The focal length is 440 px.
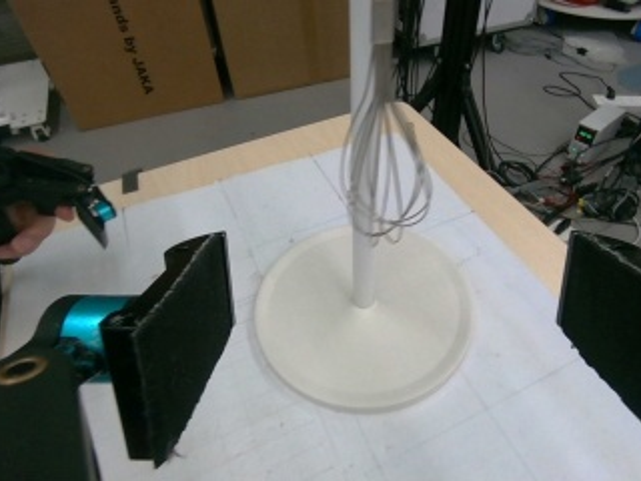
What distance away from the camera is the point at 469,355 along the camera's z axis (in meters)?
0.378

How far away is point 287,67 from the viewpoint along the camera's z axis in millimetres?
1946

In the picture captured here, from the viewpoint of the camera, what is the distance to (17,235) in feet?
1.259

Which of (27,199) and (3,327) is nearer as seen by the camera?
(27,199)

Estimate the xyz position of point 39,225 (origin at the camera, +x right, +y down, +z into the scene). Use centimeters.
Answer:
(-23.6, -1.3, 38.1)

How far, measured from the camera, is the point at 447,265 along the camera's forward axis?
17.18 inches

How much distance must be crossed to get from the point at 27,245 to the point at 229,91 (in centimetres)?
179.9

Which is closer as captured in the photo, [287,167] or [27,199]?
[27,199]

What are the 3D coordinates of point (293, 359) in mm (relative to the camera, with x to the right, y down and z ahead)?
(-23, 104, 380)

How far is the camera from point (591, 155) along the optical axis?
1496 millimetres

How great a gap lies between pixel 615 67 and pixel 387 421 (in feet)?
7.880

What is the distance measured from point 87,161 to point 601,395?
1.826 meters

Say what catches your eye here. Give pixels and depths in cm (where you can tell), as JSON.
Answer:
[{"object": "wire whisk", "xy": [385, 171]}, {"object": "white stand", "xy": [361, 321], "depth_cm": 40.1}]

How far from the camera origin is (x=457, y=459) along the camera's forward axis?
0.320 m

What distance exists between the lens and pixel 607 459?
30.9 cm

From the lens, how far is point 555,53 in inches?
85.21

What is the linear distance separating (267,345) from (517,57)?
2.309 metres

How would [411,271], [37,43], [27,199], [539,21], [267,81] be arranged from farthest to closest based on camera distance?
[539,21], [267,81], [37,43], [411,271], [27,199]
